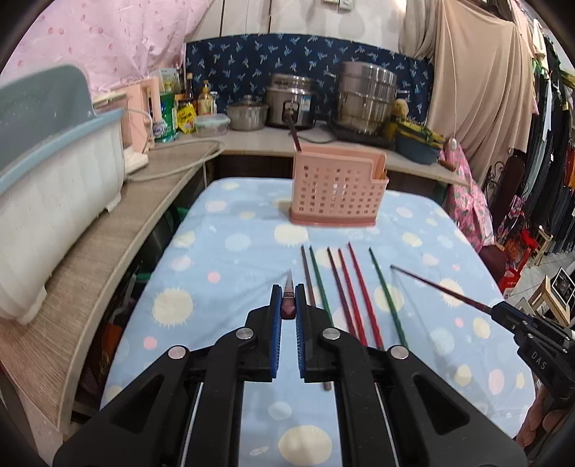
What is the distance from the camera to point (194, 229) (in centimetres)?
40.0

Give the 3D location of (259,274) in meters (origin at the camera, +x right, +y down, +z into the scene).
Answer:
(-0.044, 0.063, 0.329)

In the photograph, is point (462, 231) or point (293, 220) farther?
point (462, 231)

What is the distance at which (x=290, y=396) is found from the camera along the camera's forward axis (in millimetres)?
193

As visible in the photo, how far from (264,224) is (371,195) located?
21.7 cm

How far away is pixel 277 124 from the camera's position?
3.005 ft

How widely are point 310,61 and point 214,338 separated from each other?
1.267 m

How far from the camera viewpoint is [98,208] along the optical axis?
27.2cm

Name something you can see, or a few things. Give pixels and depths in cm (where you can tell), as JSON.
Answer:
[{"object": "white-and-blue bin", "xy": [47, 194]}, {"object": "pink perforated holder", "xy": [337, 192], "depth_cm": 39.3}, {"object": "wooden counter", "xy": [90, 259]}, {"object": "dark red chopstick", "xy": [288, 293]}]

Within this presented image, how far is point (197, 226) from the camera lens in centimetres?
40.6

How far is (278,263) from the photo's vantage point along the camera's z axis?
349 millimetres

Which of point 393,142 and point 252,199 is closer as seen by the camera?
point 252,199

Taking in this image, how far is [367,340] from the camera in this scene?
0.250 m

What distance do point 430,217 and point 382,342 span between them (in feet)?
1.327

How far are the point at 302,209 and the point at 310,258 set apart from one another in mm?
107

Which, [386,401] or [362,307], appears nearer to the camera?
[386,401]

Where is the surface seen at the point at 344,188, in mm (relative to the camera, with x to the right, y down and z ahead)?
(102, -80, 388)

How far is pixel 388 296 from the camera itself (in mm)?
302
